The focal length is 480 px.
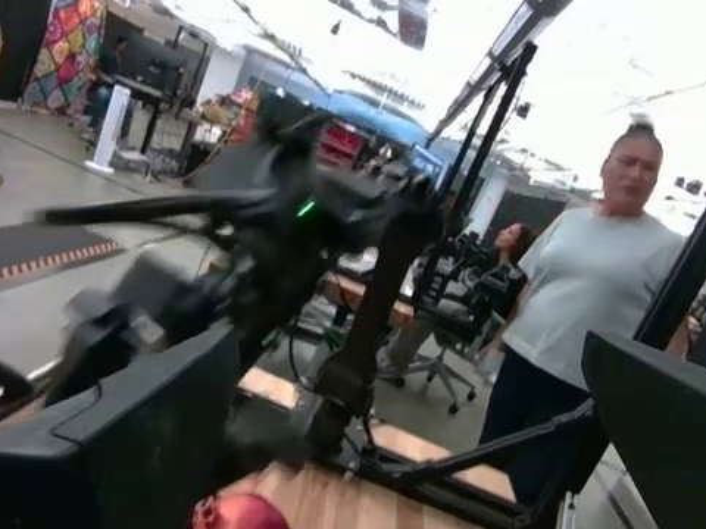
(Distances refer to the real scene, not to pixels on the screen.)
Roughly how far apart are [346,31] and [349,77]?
1.555ft

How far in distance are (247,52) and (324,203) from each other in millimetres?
5662

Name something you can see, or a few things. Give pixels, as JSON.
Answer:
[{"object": "person", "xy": [596, 279]}]

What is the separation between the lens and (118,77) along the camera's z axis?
5221 millimetres

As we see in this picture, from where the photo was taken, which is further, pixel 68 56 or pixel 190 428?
pixel 68 56

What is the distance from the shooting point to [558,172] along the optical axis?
15.940ft

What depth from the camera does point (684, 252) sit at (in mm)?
614

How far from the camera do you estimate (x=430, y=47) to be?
5.041 m

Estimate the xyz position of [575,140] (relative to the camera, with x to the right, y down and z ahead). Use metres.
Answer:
(2.272, -1.266, 4.725)

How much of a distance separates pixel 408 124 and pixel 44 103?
400.4cm

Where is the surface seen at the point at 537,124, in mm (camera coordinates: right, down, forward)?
(1870, -1420, 4719)

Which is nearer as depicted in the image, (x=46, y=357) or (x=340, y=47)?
(x=46, y=357)

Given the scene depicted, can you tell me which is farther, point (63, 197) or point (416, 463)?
point (63, 197)

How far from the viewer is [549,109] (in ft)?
15.266

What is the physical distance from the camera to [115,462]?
0.065 metres

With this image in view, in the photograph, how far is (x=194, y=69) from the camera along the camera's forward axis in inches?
209.72

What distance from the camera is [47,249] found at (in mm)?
2991

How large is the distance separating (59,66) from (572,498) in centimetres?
627.5
